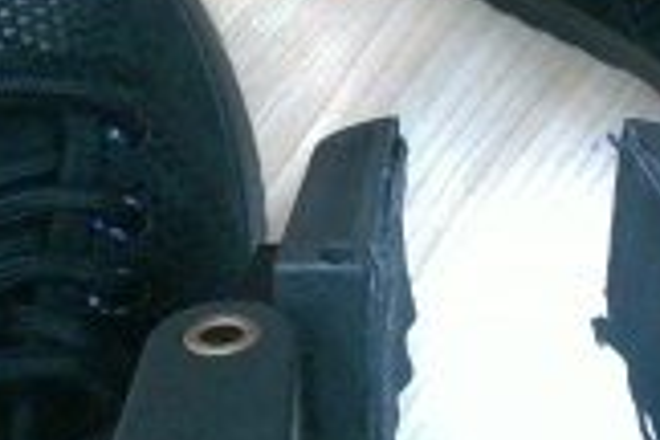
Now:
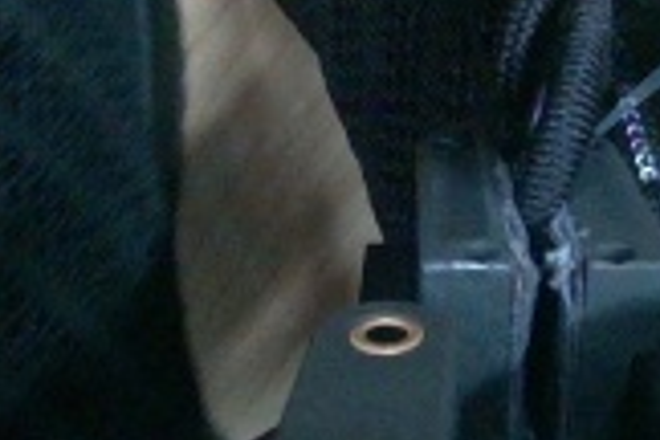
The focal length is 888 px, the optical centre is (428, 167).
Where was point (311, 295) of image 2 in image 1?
hidden
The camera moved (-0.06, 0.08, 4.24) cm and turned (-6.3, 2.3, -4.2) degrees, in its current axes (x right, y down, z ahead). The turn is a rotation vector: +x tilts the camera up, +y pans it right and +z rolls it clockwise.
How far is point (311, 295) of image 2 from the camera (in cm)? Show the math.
Same point in image 1: hidden, so can't triangulate
Depth: about 19.1 cm
